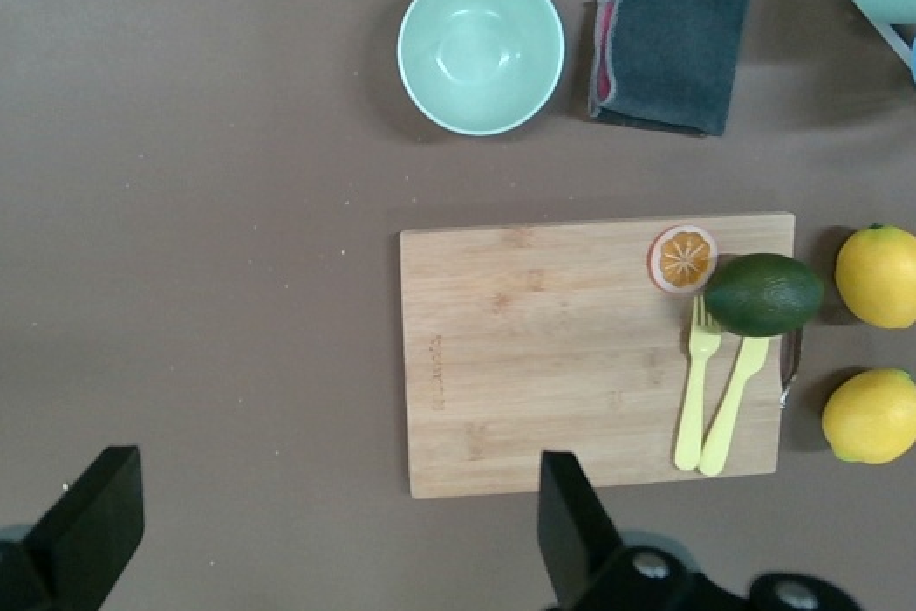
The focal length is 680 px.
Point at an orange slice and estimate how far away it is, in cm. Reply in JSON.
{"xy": [684, 252], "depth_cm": 55.0}
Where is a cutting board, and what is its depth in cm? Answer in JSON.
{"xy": [545, 341], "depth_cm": 56.4}
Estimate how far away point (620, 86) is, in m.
0.504
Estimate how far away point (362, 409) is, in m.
0.585
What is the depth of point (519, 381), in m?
0.570
